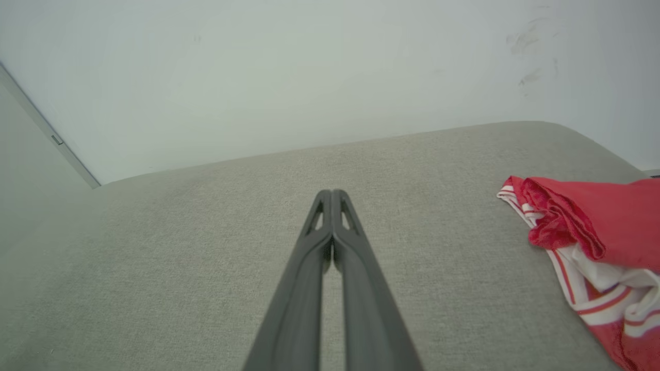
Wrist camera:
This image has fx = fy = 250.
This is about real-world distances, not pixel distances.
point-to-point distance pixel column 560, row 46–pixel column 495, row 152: 15.2 inches.
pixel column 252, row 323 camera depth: 9.1 inches.
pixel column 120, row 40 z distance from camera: 24.3 inches.
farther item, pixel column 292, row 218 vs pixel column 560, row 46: Pixel column 560, row 46.
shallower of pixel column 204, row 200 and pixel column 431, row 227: Pixel column 431, row 227.
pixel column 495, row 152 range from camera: 14.7 inches.
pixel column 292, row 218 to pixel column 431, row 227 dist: 6.7 inches.
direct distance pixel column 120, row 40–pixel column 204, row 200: 21.4 inches.
